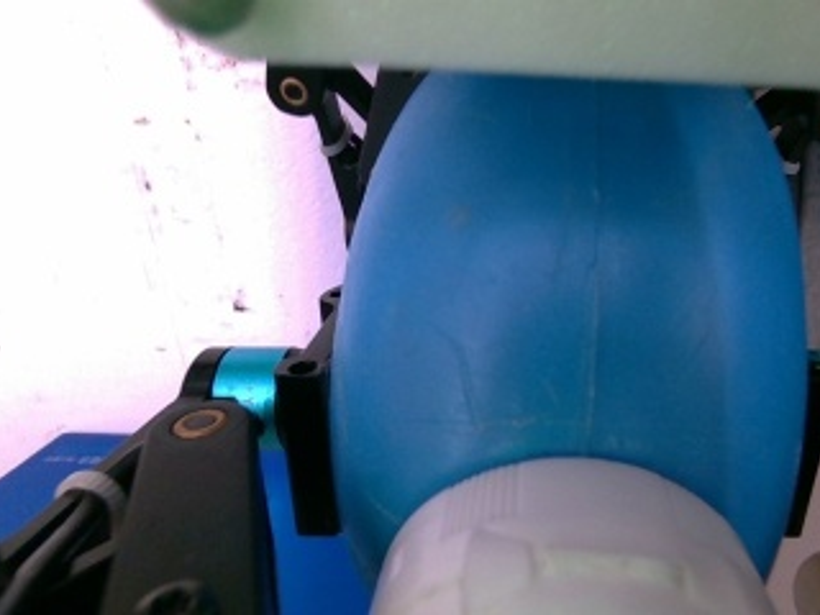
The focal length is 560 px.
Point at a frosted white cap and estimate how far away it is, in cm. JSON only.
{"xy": [570, 536], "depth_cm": 5.3}
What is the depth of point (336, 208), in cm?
28.2
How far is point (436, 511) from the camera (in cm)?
6.1
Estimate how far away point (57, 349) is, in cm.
32.0
